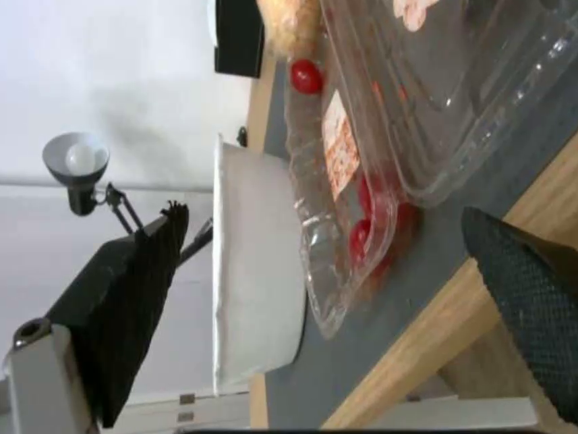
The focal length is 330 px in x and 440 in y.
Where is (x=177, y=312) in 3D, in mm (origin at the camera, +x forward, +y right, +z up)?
(1256, -423, -270)

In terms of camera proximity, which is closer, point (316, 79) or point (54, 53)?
point (316, 79)

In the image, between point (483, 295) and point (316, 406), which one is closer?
point (483, 295)

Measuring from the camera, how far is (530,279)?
86 mm

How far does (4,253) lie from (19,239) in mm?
50

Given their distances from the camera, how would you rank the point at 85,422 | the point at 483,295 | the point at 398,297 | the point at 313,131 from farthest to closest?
the point at 313,131 → the point at 398,297 → the point at 483,295 → the point at 85,422

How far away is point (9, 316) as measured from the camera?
101.0cm

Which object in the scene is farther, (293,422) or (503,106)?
(293,422)

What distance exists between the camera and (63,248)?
108.2 centimetres

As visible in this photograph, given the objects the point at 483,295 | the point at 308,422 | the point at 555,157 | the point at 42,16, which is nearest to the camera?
the point at 555,157

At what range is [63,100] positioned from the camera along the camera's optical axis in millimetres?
848

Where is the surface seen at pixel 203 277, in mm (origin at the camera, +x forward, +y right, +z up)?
(1339, -345, -183)

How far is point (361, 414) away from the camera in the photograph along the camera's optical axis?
0.792 ft

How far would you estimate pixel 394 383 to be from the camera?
20.0cm

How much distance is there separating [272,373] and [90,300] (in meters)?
0.44

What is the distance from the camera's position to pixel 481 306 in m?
0.14

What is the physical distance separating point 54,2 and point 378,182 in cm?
83.5

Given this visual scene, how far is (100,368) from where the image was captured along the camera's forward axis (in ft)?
0.25

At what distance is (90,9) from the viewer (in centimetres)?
72.8

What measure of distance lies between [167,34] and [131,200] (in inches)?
17.65

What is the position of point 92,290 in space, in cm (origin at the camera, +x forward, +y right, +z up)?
(8.3, -4.9, -1.4)

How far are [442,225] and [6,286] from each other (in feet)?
4.28

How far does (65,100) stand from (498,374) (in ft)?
4.38
